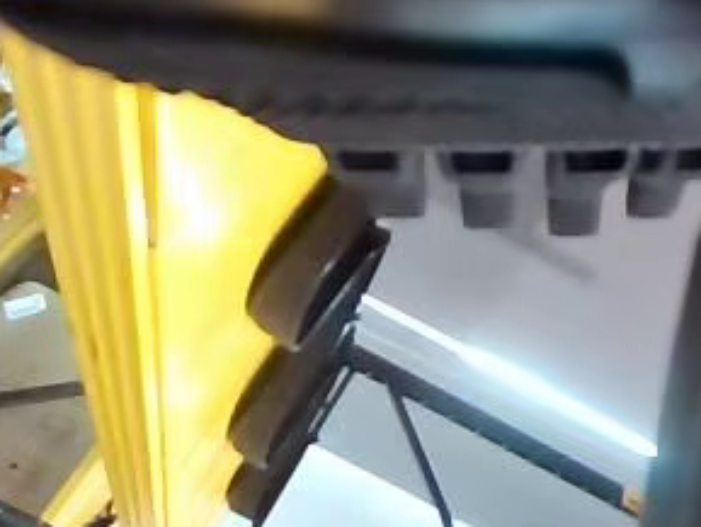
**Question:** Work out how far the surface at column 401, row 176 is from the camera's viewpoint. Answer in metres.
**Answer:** About 0.10 metres.

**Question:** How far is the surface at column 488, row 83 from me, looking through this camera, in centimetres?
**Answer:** About 6 centimetres.

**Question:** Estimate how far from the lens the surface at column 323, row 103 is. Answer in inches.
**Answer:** About 3 inches.

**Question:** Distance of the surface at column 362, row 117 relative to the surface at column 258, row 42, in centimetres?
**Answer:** About 2 centimetres.

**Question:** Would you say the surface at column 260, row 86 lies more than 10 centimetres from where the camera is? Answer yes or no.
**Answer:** No.

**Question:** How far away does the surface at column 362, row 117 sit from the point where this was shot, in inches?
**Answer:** About 3 inches.

